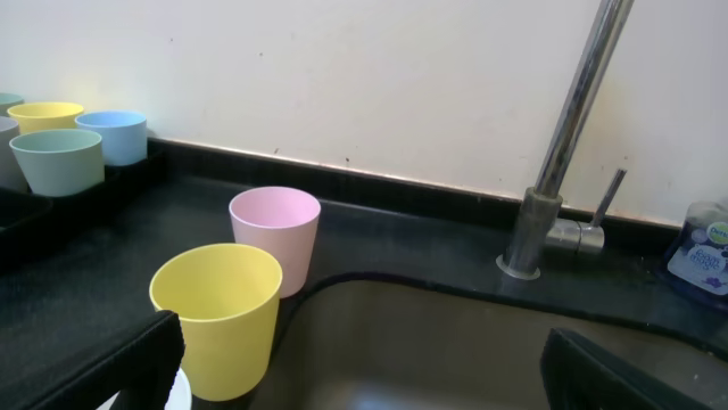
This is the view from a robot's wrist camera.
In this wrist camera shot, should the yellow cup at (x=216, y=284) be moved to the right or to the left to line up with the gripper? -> right
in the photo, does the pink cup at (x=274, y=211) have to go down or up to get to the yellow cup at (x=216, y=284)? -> down
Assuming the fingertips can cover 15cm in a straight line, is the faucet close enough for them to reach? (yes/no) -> no
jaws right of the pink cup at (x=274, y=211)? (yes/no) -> yes
